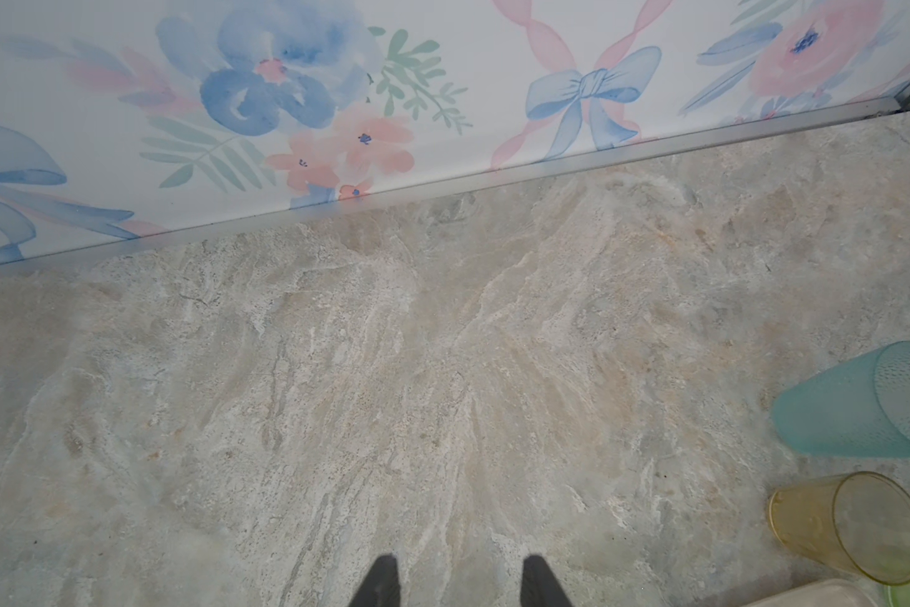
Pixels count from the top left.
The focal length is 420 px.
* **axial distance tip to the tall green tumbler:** 19 cm.
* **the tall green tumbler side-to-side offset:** Right: 31 cm.
